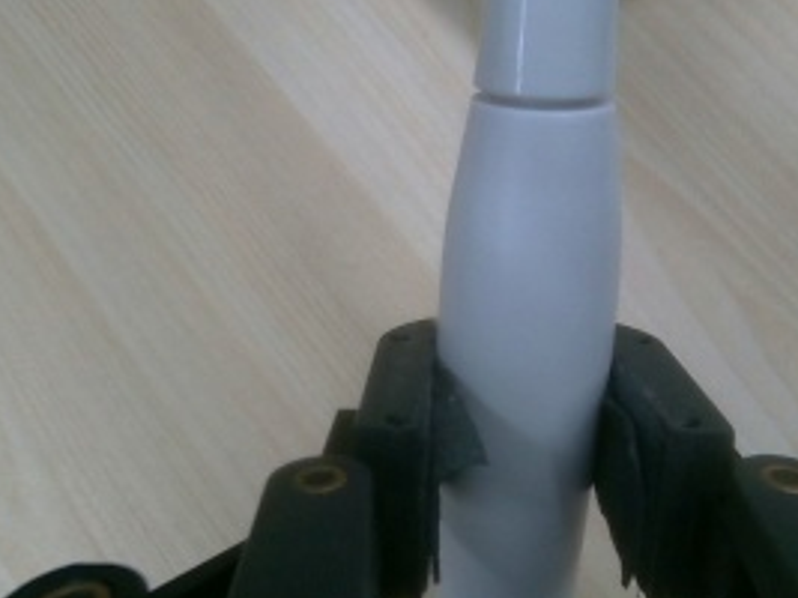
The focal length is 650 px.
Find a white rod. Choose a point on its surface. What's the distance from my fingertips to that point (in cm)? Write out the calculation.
Where the fingertips would meet: at (504, 366), depth ≈ 11.2 cm
White rod: at (527, 321), depth ≈ 8.1 cm
Forward = object depth − fingertip depth = 8.1 − 11.2 = -3.1 cm
Right of the fingertips ≈ 0.0 cm
Down from the fingertips ≈ -0.7 cm
Straight-line distance = √(forward² + right² + down²) = √((-3.1)² + 0.0² + (-0.7)²) = 3.2 cm
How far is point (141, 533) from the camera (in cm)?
17.6
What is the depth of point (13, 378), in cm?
18.4
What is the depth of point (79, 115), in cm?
19.8
